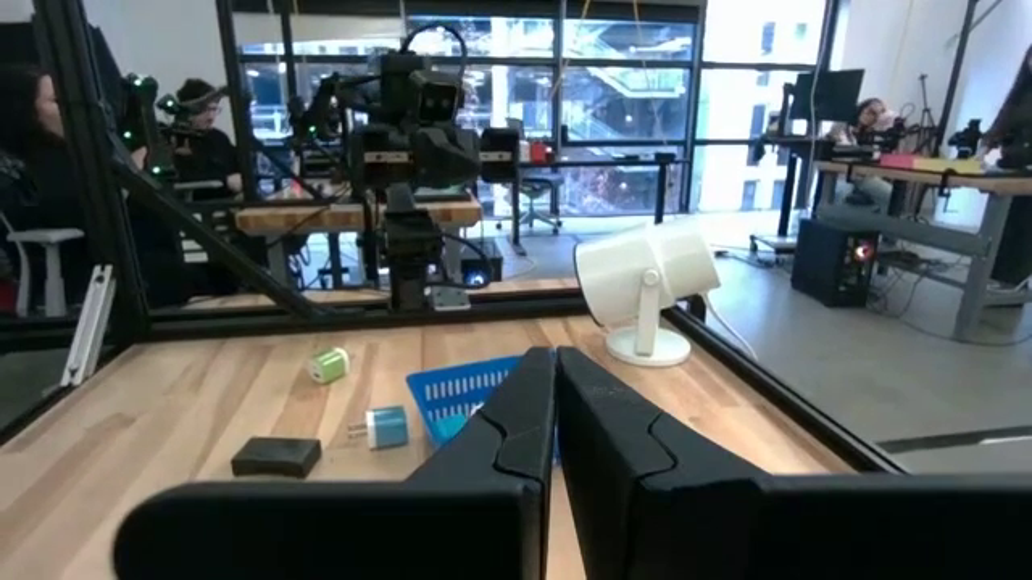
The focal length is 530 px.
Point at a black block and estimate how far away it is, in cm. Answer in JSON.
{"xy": [270, 456], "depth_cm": 42.7}
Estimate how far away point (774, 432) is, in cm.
48.5
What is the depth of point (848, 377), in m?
2.275
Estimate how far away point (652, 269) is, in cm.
58.8
